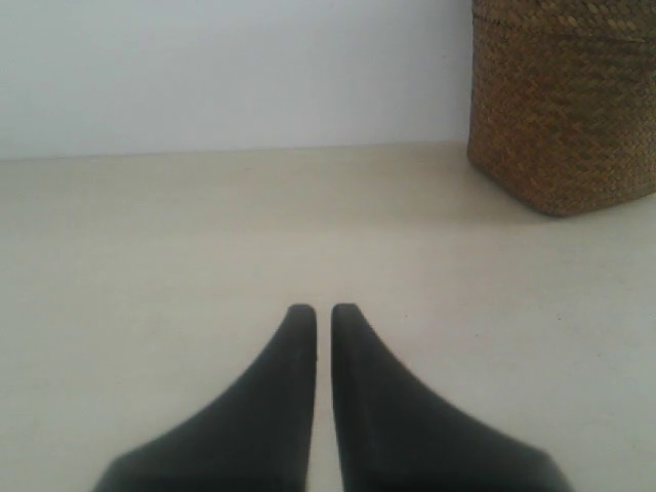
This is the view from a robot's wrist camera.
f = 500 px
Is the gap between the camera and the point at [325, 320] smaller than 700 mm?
yes
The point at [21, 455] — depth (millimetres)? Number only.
307
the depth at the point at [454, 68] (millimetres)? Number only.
636
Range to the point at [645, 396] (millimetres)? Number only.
327
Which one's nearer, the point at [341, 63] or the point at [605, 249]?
point at [605, 249]
